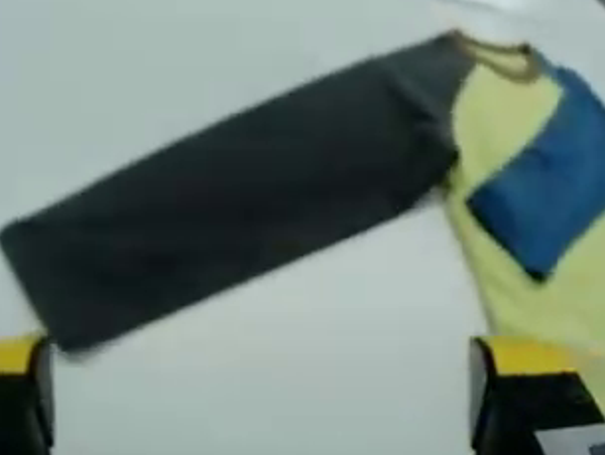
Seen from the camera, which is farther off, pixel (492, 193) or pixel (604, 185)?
Pixel (604, 185).

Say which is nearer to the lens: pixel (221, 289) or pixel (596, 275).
Pixel (221, 289).

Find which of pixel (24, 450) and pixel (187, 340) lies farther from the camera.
Pixel (187, 340).

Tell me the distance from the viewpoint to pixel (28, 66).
About 26 cm.

